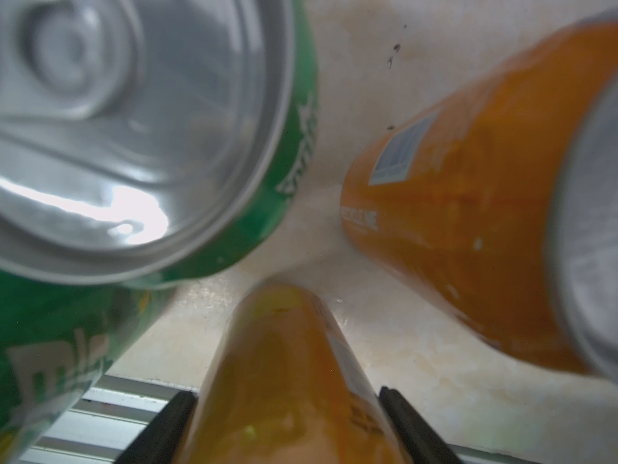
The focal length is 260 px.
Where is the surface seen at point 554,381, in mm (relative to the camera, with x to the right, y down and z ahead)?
(159, 91, 178)

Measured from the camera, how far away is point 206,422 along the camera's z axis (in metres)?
0.063

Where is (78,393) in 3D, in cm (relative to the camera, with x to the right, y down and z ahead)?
(-7.7, 5.0, 7.8)

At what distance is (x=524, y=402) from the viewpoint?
178 mm

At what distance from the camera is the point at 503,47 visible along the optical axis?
0.481ft

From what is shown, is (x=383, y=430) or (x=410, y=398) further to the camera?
(x=410, y=398)

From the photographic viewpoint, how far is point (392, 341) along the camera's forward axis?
163 millimetres

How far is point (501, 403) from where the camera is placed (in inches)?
6.94

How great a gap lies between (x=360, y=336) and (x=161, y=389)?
12.9 cm

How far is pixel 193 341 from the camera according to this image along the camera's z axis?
150 mm

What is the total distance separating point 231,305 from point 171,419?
0.080 m

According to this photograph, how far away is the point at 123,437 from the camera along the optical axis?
0.154 metres

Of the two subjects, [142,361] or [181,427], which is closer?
[181,427]

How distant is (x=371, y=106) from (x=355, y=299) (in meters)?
0.101

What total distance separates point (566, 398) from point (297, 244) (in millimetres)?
203

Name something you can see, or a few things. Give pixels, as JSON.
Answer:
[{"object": "upright orange can", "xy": [284, 373]}, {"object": "green can", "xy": [103, 140]}]

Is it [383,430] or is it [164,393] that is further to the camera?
[164,393]

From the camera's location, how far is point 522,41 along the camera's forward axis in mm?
147
